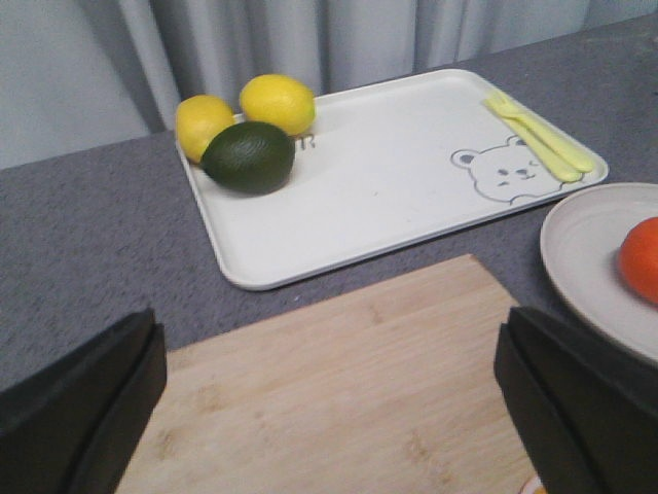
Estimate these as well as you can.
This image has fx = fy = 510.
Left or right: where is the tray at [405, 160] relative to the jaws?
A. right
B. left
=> A
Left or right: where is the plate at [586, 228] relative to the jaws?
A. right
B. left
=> A
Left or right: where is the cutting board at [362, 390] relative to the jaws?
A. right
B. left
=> A
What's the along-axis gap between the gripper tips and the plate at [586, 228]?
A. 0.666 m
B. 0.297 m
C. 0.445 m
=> B
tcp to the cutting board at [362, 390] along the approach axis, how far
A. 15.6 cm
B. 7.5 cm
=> A
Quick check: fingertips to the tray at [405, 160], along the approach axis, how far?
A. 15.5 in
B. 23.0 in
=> A
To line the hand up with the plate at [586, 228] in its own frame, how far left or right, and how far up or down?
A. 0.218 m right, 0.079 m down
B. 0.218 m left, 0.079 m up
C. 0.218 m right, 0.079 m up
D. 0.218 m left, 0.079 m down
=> A
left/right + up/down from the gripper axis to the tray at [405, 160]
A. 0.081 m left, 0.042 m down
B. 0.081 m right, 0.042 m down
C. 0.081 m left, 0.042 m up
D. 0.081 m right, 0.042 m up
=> B
